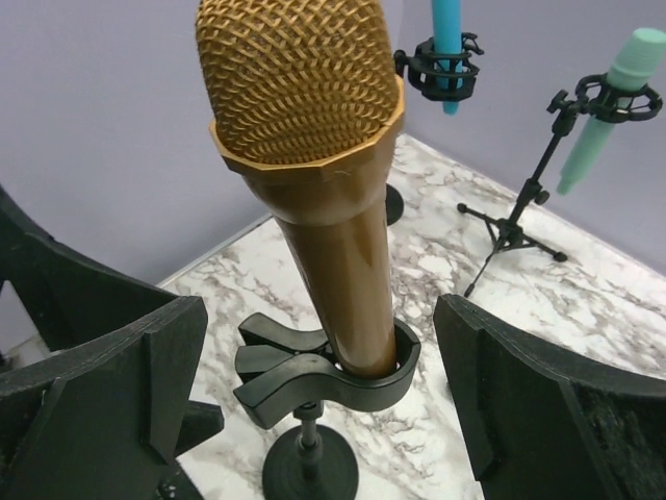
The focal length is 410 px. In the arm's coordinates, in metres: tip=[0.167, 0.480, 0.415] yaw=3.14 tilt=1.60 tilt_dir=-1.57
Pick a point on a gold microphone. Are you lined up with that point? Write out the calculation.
Gold microphone: at (304, 85)
Spot straight below the gripper: (319, 306)
Error right in the image ≈ -0.003 m
Error up in the image ≈ -0.005 m (measured parallel to the ground, though from here the point appears above the landing spot)
Image right, in the arm's axes = (cos(yaw), sin(yaw)) = (cos(3.14), sin(3.14)) = (-1.000, 0.002)
Image up, in the arm's axes = (-sin(yaw), cos(yaw)) = (-0.002, -1.000)
Move = error right · image right + error up · image up = -0.003 · (-1.000, 0.002) + (-0.005) · (-0.002, -1.000) = (0.003, 0.005) m
Target = tip + move = (0.167, 0.480) + (0.003, 0.005) = (0.170, 0.485) m
Length of the move = √(0.003² + 0.005²) = 0.006 m
Lined up (within 0.02 m)? 0.006 < 0.02, so yes
